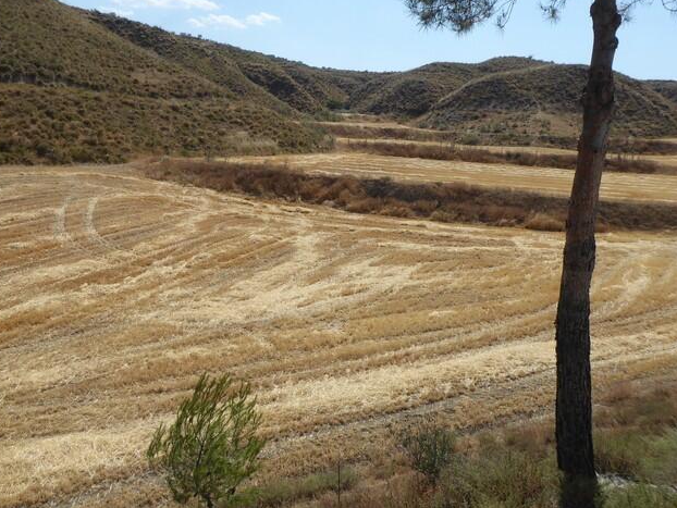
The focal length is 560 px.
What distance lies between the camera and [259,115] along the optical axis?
1978 inches

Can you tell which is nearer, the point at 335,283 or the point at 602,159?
the point at 602,159

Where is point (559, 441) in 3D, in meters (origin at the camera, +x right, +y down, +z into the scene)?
(2.38, 2.01, 6.28)

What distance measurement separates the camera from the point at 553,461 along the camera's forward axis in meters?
6.60

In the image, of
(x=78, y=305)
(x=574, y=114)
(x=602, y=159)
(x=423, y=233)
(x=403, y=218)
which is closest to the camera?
(x=602, y=159)

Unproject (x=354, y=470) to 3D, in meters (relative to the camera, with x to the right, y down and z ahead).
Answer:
(0.20, 2.91, 7.72)

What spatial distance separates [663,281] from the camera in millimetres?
18223

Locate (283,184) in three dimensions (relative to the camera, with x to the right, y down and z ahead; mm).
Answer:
(-3137, -3972, 31630)

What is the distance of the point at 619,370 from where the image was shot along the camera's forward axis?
11.8 meters

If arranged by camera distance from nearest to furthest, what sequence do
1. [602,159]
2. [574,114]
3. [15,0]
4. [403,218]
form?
[602,159]
[403,218]
[15,0]
[574,114]

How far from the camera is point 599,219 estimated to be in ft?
88.4

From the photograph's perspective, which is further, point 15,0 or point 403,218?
point 15,0

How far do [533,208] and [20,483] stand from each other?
25.6 meters

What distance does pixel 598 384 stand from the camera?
11059 mm

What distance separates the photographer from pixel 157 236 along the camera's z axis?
2106cm

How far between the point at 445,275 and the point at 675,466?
1284 cm

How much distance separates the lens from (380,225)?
25.5 m

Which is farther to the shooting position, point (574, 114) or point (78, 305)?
point (574, 114)

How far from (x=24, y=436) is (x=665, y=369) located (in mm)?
11981

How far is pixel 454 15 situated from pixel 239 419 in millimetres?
5837

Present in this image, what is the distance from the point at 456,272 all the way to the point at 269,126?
33127mm

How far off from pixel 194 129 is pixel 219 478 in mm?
41112

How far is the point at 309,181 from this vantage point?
1259 inches
